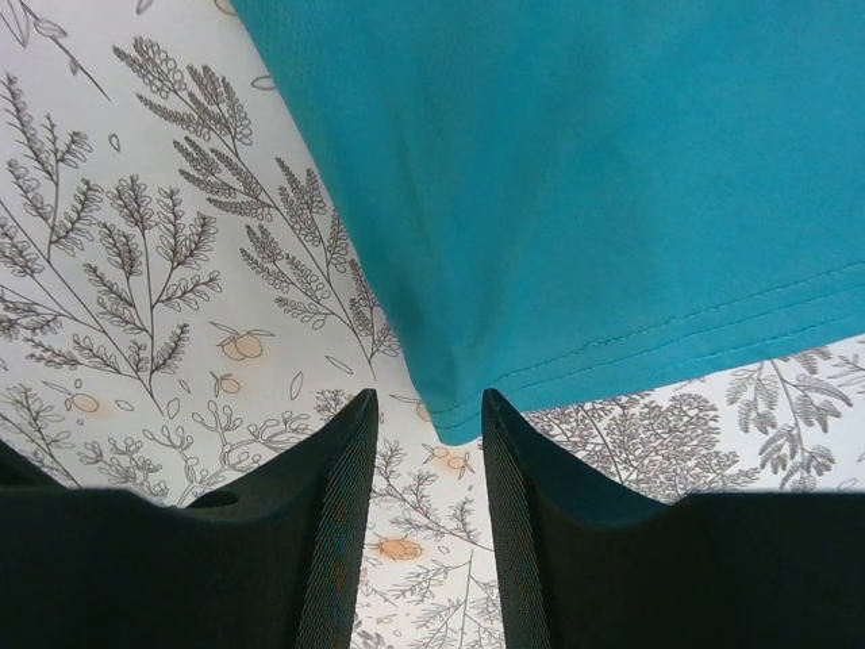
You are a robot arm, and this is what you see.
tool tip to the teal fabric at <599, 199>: 7.1 cm
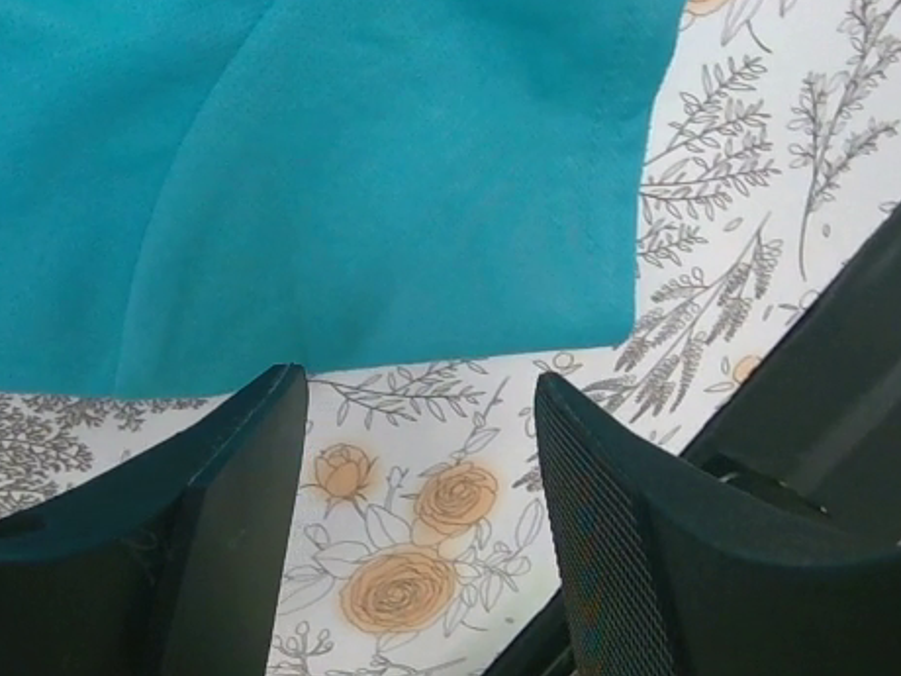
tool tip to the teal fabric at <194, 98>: 8.1 cm
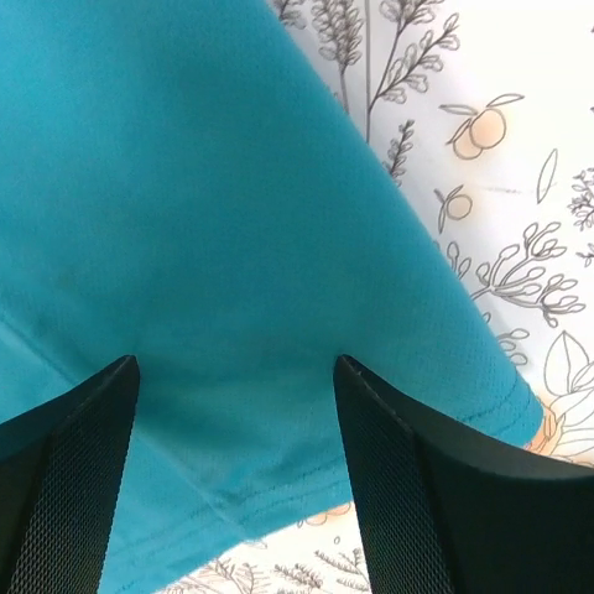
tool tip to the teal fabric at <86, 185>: 6.7 cm
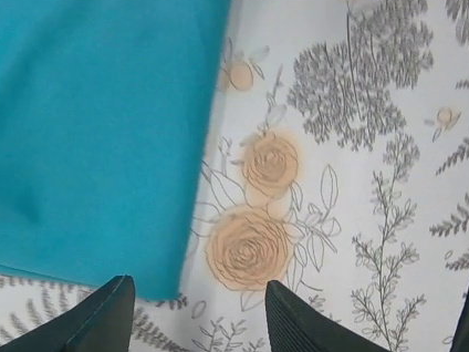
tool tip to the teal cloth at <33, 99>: 10.9 cm
